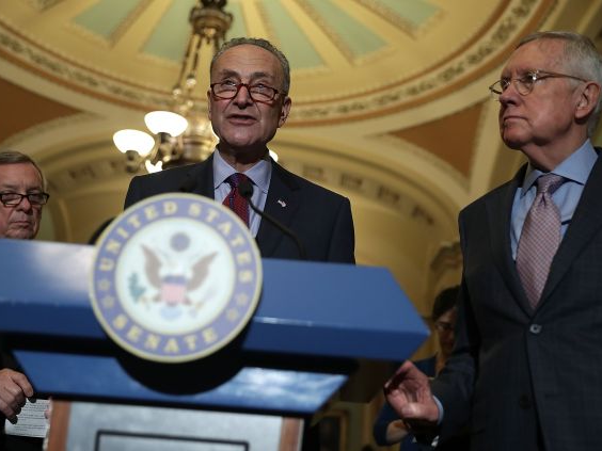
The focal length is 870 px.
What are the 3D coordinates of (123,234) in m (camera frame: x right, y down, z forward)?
(-0.23, 0.01, 1.10)

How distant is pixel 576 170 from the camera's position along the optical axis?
6.24 ft

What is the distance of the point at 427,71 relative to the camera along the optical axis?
8.40 meters

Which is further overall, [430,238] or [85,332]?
[430,238]

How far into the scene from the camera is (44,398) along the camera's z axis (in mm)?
2164

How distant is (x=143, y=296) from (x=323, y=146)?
835 cm

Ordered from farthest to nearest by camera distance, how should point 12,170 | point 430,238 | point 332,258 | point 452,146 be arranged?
point 430,238 > point 452,146 > point 12,170 > point 332,258

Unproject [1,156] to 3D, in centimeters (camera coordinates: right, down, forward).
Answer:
(-94, -22, 270)

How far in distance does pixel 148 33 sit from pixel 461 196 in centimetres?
356

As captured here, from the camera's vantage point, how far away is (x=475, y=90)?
8152 mm

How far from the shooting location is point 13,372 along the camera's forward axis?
2.11 m

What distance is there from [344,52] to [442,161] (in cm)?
154

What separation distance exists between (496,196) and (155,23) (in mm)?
6867

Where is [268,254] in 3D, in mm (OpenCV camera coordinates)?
(-64, 57, 1717)

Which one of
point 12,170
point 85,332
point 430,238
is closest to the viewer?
point 85,332

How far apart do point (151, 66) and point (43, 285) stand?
26.6 ft

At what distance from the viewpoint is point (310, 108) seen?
9.16 m

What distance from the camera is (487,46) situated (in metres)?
7.63

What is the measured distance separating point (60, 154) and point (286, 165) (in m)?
2.48

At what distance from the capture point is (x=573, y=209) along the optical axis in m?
1.84

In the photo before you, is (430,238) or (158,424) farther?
(430,238)

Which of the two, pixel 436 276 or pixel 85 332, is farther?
pixel 436 276

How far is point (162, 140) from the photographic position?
20.1 feet
